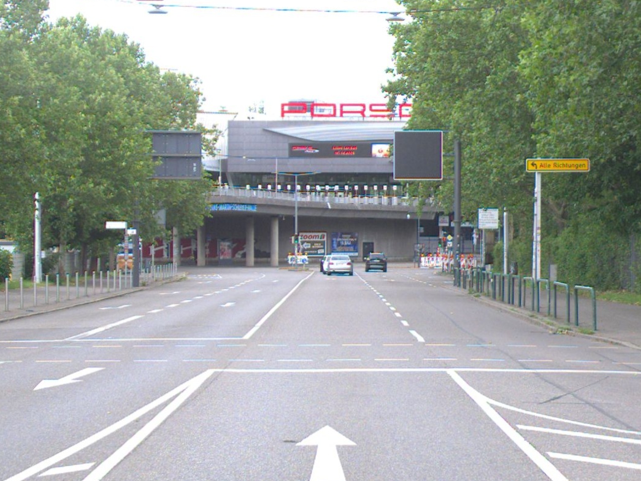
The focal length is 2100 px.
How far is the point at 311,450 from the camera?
16.9 meters

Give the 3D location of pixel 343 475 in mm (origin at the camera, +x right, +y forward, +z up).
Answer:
(163, 14809, -1650)

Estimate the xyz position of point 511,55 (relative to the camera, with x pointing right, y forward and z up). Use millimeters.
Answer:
(6643, 73204, 6403)

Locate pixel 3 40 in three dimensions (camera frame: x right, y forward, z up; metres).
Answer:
(-10.10, 67.29, 6.32)

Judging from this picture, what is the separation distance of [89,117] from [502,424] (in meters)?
60.5

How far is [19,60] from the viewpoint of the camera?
2650 inches

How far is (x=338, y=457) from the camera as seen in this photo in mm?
16273

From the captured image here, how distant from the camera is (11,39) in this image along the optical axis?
222 ft

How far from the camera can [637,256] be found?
7349 centimetres

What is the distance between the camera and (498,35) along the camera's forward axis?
2848 inches

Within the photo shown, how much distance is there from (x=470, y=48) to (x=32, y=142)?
15547 millimetres

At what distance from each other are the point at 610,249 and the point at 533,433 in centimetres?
6171

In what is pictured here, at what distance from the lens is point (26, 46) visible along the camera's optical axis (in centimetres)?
6707

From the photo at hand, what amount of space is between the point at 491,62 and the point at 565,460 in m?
57.0

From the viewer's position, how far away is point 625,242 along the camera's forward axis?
74.9 meters

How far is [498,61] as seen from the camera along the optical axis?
7171 centimetres
